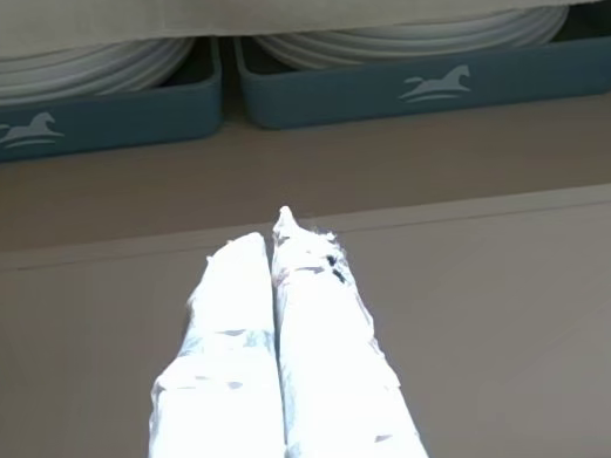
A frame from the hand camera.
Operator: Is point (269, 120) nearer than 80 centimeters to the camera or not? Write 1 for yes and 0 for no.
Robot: 1
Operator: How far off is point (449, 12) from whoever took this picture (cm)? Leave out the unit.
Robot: 47.9
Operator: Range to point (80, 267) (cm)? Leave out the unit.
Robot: 44.8
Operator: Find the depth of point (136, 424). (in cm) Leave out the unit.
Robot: 57.1
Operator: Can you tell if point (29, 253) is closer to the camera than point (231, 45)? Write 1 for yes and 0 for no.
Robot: 1
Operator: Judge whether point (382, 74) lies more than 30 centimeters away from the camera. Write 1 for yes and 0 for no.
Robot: 1
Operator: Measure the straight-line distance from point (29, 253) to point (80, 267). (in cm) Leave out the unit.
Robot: 3.2
